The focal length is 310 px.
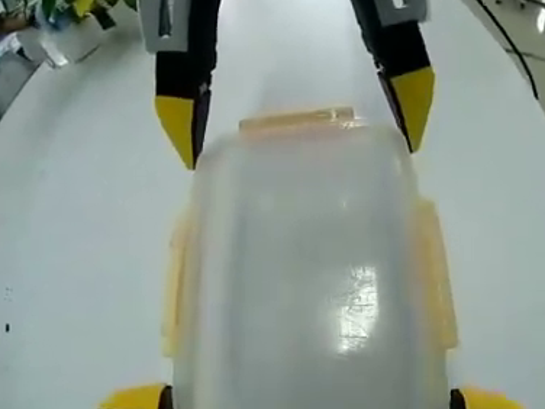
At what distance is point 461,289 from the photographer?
0.159m

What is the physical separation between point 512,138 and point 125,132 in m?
0.401

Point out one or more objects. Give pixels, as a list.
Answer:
- clear plastic container (306,311)
- black cable (480,6)
- white table (45,267)

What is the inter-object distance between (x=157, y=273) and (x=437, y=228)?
0.670ft

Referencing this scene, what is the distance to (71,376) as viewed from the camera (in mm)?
195

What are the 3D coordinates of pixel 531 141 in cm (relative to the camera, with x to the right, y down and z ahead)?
(22.6, -6.8, 19.9)

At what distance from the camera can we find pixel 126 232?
24.9 cm

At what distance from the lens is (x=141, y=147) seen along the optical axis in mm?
303

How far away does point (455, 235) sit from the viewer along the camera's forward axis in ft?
0.582

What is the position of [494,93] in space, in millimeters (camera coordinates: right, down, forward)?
(215, -123, 235)

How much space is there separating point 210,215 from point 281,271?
60 millimetres

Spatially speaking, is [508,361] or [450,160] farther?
[450,160]

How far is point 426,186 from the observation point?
0.660ft

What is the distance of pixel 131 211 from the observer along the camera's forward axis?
260mm

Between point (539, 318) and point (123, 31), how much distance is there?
32.29 inches

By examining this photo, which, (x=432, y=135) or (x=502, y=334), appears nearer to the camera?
(x=502, y=334)

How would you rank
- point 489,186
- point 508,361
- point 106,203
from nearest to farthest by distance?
point 508,361, point 489,186, point 106,203

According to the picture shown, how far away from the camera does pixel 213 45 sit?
12.7 cm
